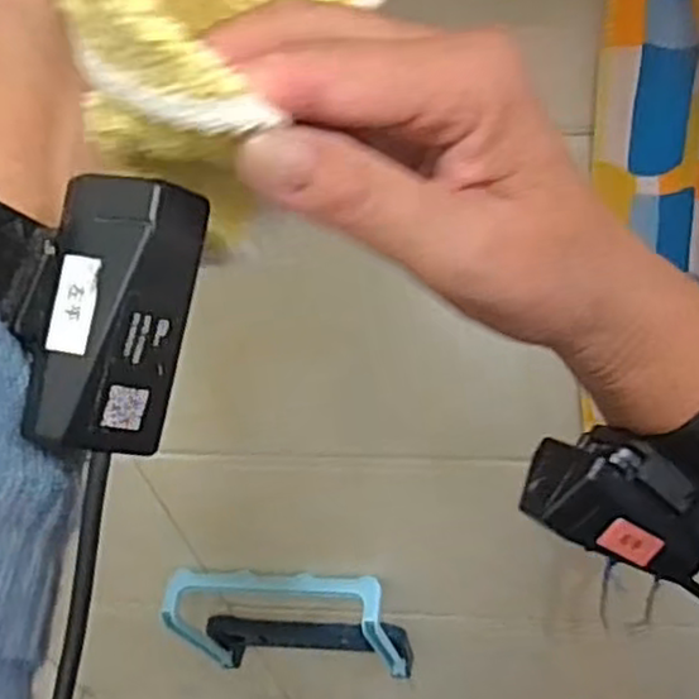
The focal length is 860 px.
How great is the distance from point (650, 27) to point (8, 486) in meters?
0.305

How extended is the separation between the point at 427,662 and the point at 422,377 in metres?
0.854

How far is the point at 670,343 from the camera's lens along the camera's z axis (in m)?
0.257

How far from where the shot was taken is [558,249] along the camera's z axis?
22.6cm

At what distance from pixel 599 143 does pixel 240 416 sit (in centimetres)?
35.5

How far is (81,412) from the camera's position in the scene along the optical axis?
8.58 inches

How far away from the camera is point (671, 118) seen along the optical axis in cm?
38.8

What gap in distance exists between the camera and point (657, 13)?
1.161 feet

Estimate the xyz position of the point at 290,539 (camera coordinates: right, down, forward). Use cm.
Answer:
(-5.5, 18.3, 83.7)

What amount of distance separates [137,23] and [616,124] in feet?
0.910

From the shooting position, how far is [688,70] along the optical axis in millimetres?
367

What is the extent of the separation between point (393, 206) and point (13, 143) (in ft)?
0.359

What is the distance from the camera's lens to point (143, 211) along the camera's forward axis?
0.220m

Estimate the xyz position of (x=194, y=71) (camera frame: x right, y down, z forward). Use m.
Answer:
(-0.033, -0.061, 0.197)

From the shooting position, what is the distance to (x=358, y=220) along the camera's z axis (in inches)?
8.47

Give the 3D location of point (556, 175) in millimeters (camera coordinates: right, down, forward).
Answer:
(55, -46, 226)

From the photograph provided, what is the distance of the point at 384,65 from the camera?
217 mm

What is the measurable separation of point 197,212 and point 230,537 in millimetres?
652
